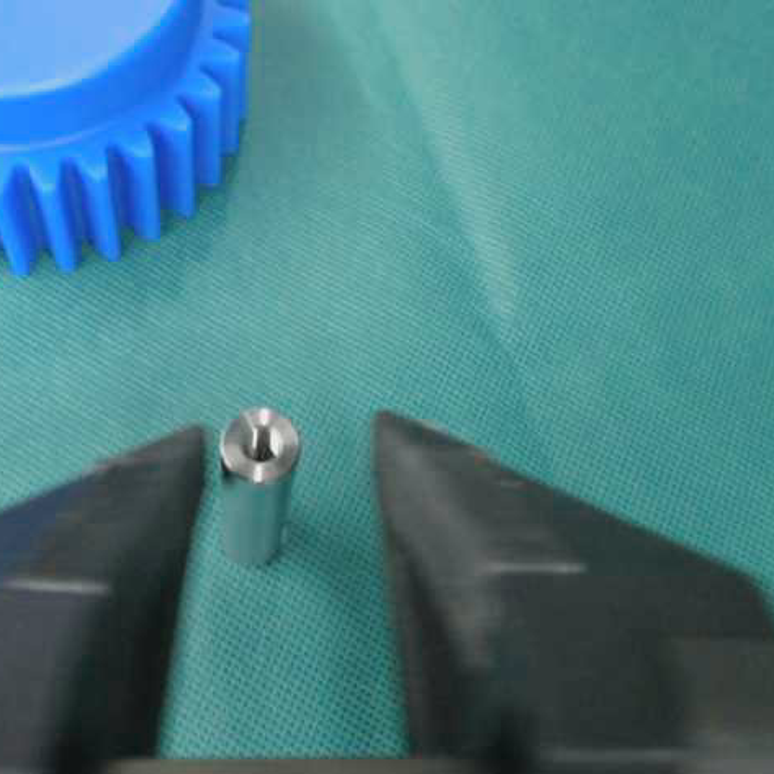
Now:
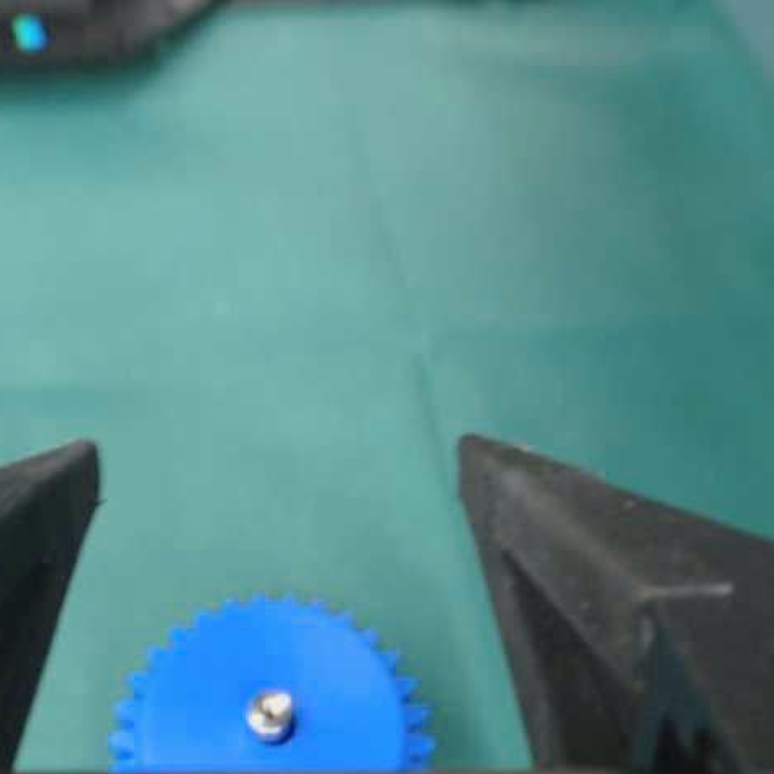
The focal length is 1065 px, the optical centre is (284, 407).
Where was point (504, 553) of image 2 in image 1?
on the gripper
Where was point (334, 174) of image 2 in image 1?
out of view
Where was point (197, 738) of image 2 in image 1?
out of view
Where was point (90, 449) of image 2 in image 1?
on the gripper
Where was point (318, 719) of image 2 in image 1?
out of view
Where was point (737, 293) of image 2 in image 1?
out of view
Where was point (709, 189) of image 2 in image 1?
out of view
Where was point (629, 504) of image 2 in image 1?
on the gripper
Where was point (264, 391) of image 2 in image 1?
out of view
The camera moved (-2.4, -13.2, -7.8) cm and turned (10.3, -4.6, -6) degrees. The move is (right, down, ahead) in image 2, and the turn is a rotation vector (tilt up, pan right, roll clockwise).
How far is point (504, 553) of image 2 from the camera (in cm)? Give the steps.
Same point in image 1: it moves with the camera, so can't triangulate
Depth by eye ≈ 14.5 cm
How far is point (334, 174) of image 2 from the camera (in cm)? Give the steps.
Same point in image 1: out of view, so can't triangulate
Depth by eye ≈ 43.4 cm
